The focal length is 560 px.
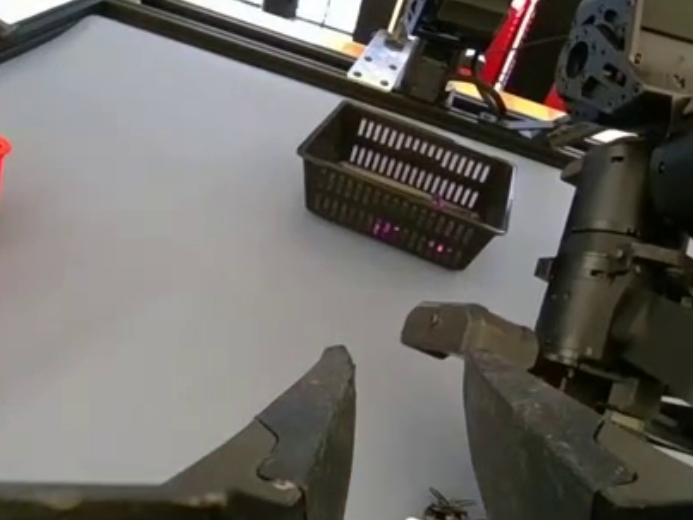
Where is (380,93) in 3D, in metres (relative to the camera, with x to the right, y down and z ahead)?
(0.036, -0.175, 0.594)

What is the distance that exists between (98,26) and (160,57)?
83 mm

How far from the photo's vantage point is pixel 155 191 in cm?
39.8

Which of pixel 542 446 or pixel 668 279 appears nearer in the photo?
pixel 542 446

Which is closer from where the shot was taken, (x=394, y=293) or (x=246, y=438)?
(x=246, y=438)

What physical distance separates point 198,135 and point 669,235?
361 millimetres

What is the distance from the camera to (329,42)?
2.237 feet

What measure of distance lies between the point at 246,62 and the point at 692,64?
45.1cm

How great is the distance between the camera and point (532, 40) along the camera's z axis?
0.897 m

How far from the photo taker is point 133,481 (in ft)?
0.794

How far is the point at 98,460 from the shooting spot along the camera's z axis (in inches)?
9.66

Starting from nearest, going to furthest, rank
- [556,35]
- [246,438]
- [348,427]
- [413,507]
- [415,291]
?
[246,438]
[348,427]
[413,507]
[415,291]
[556,35]

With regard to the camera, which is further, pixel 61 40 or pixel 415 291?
pixel 61 40

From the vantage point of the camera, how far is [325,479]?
0.069 meters

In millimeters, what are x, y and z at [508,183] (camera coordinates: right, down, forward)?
(125, -59, 433)

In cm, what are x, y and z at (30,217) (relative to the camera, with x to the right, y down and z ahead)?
(-20.1, -2.7, 35.0)

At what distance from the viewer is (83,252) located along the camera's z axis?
338 millimetres

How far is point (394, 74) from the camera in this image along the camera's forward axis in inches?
24.63

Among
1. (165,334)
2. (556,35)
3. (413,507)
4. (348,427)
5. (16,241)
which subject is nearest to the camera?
(348,427)

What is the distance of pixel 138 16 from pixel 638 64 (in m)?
0.529

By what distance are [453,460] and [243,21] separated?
0.554m

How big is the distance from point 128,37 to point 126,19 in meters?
0.041

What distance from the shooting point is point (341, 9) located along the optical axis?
250.2 cm
